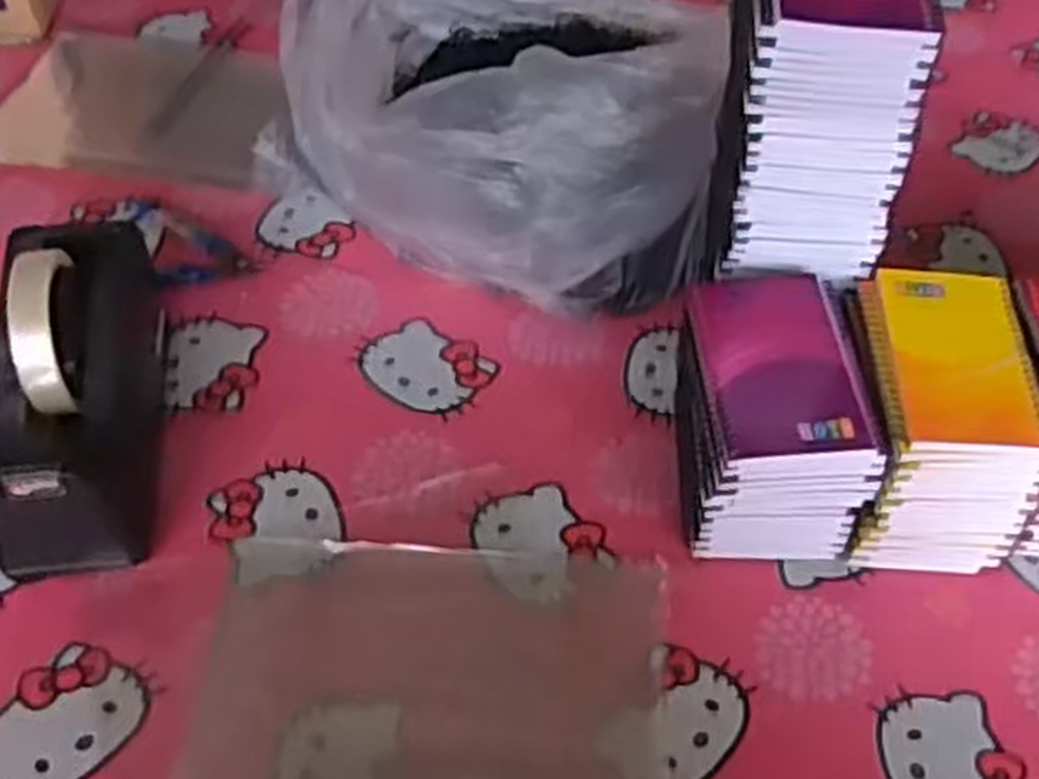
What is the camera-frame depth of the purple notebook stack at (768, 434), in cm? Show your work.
Edges: (780, 275), (780, 560)
Physical size across the line of sight ≈ 16.9 cm
Apparent size = 560 − 275 = 285 px
Focal length ≈ 1110 px
Depth = focal length × physical size ÷ apparent size = 1110 × 16.9 ÷ 285 = 65.8 cm
